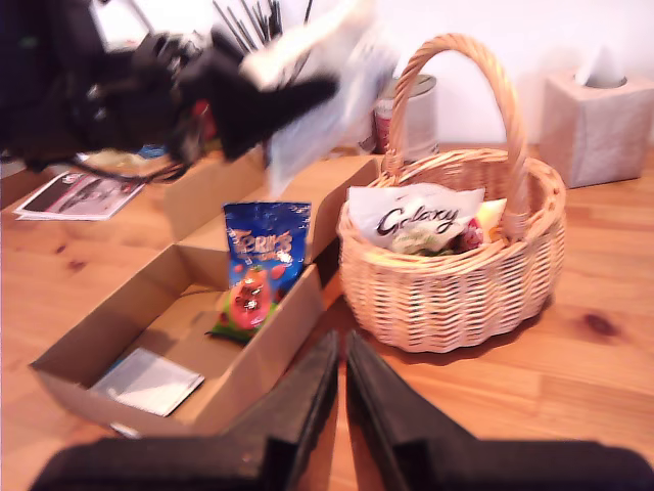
Query: Estimate the camera's range to the table at <593, 400>. In mm, please. Reply in plain English.
Result: I'd estimate 383 millimeters.
Query: How much deeper does the spot at pixel <240, 141> sit in the image than the spot at pixel <311, 376>? In mm, please. Reply in plain English.
Result: The spot at pixel <240, 141> sits 187 millimeters further back.
Query: In this picture, how far from the camera is the spot at pixel <213, 344>? In mm, please. Reply in plain English.
Result: Roughly 508 millimeters.
Query: Say how far the table at <593, 400> is from the spot at pixel <331, 89>. In mm, please. Reply in plain English.
Result: Close to 325 millimeters.
Query: Is distance camera to the spot at pixel <78, 74> smaller than 400 millimeters?
Result: Yes.
